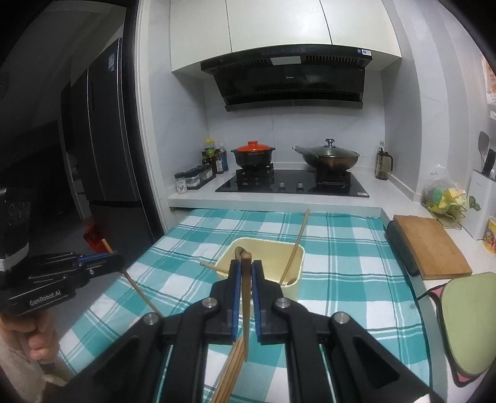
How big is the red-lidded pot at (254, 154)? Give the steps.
True size ≈ 20.1 cm
Edge pixels: (234, 156), (272, 151)
Size in the image = √((272 − 234)² + (156 − 151)²) = 38 px
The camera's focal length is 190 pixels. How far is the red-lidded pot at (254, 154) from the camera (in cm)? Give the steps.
Distance = focal length × true size / size in the image = 190 × 20.1 / 38 = 100.5 cm
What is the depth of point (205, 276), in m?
0.494
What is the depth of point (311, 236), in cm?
61.4
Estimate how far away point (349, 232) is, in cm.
59.7
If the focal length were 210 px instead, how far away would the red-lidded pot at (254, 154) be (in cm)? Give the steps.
Distance = focal length × true size / size in the image = 210 × 20.1 / 38 = 111.1 cm
